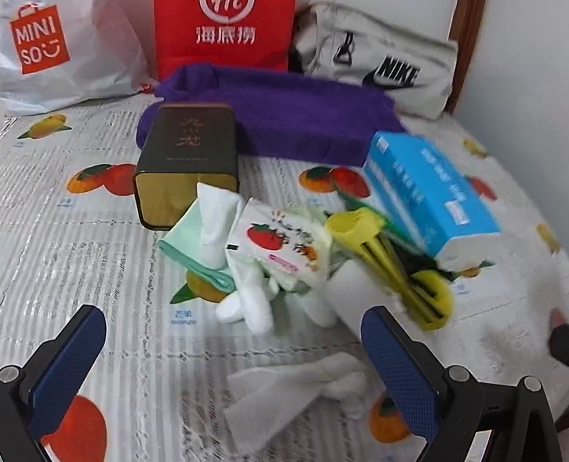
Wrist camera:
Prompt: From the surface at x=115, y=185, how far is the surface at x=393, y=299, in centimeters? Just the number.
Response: 26.6

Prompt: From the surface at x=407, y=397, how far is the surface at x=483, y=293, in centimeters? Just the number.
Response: 24.7

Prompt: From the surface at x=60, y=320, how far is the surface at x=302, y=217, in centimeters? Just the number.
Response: 19.2

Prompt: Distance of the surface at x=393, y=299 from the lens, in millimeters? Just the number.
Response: 170

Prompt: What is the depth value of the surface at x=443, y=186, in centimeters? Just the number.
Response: 26.6

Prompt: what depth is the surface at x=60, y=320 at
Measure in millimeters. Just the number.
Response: 168

